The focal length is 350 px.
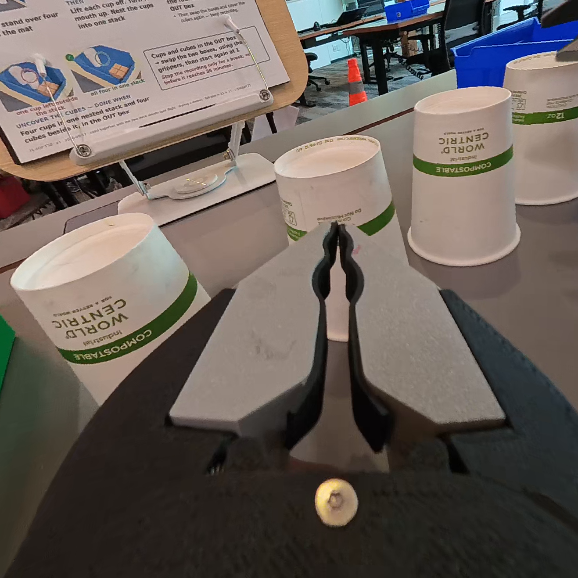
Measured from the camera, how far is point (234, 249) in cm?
37.1

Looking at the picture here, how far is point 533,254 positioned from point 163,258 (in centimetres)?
24.7

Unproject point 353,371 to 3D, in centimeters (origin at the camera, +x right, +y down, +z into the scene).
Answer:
(1.4, 1.7, 7.5)

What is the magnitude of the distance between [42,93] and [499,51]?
48.5 cm

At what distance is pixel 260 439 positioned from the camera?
0.07 metres

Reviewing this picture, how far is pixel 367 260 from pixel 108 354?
0.430ft

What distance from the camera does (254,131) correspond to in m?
2.40

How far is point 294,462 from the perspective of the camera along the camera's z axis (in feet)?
0.61

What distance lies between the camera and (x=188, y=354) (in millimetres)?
82

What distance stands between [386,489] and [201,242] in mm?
374

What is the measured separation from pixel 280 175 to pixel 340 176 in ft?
0.11

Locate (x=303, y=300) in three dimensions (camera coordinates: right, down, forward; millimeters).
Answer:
(5, 3, 93)

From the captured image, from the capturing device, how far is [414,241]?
0.28 metres

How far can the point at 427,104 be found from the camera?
234 mm

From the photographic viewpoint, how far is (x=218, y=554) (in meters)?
0.05

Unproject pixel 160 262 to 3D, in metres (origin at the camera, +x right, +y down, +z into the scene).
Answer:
(-0.059, -0.014, 0.179)

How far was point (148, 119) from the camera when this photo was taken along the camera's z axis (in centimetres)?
37.6

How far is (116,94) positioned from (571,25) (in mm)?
609
